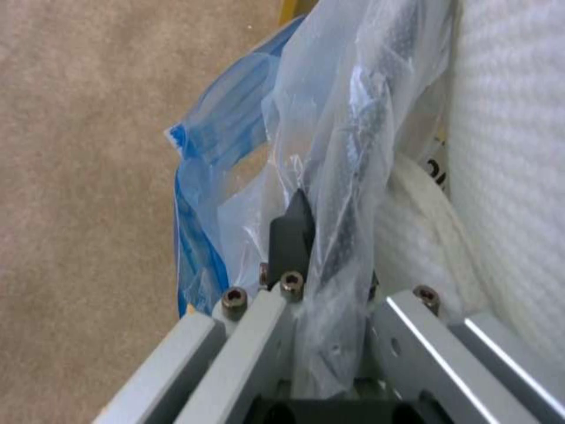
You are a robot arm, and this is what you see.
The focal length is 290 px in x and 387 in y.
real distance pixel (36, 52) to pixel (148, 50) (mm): 180
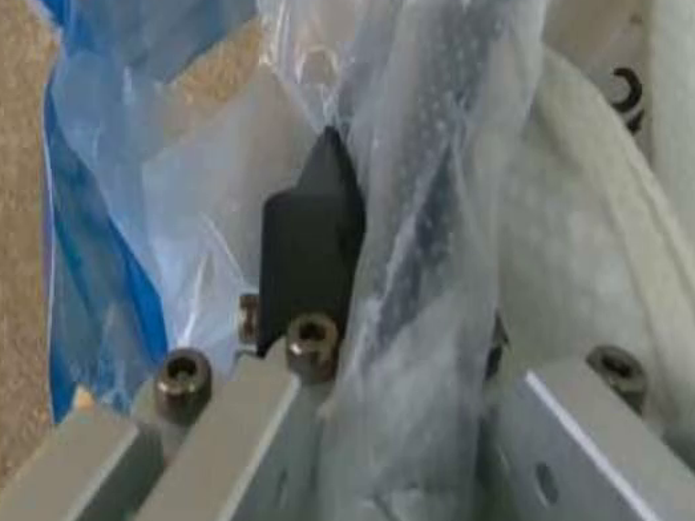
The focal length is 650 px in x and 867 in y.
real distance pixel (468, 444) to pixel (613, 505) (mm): 24
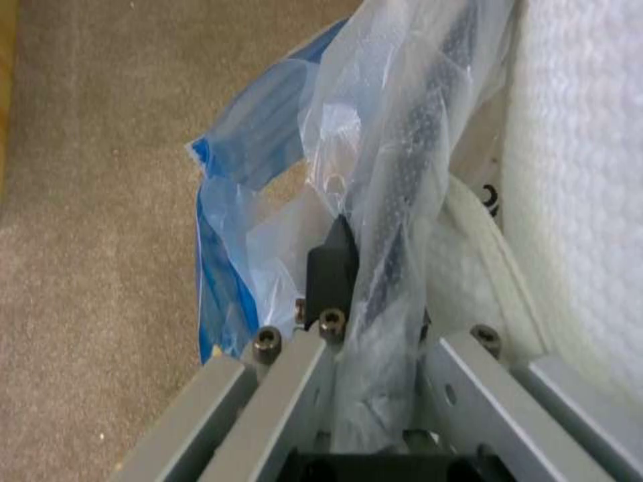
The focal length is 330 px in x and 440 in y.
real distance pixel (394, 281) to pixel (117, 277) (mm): 459
